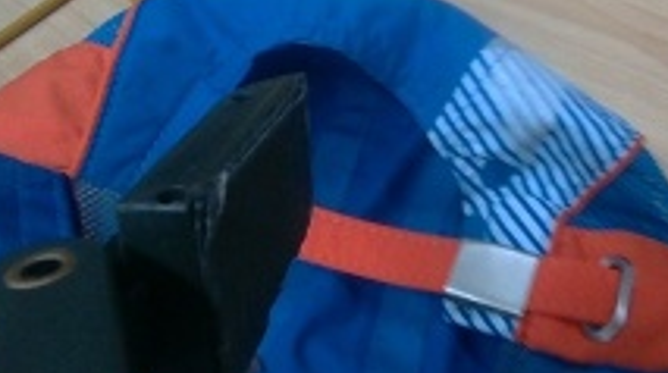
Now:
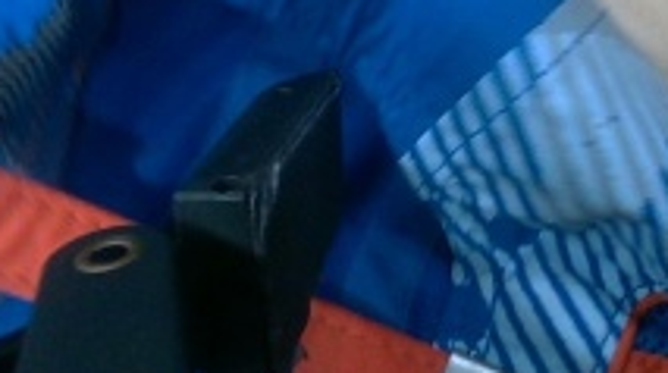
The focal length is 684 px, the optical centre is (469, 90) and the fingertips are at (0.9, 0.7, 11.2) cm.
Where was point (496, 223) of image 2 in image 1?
[485, 166]
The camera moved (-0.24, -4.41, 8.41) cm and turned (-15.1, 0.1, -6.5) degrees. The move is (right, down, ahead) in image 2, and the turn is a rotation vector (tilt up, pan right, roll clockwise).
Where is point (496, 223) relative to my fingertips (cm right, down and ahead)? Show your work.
Same point in image 1: (485, 166)
Lens distortion: small
With the camera's turn undone = (485, 166) rotated by (15.1, -0.1, 6.5) degrees = (485, -14)
Shift in y = -14 − 223 = -237 px
Pixels from centre = -14 − 90 = -104 px
Depth = (focal length × move down − pixels from centre × move ahead) / shift = (684 × (-4.41) − (-104) × 8.41) / (-237) = (-3016.44 − (-874.64)) / (-237) = -2141.8 / (-237) = 9.0 cm
Right of the camera = (x − centre x) × depth / focal length = (496 − 469) × 9.0 / 684 = 0.4 cm
Down from the camera = (y − centre y) × depth / focal length = (223 − 90) × 9.0 / 684 = 1.8 cm
From the fingertips = (right, down, depth) − fingertips = (0.4, 1.8, 9.0) − (0.9, 0.7, 11.2) = (-0.5, 1.1, -2.2) cm
Between the fingers? yes
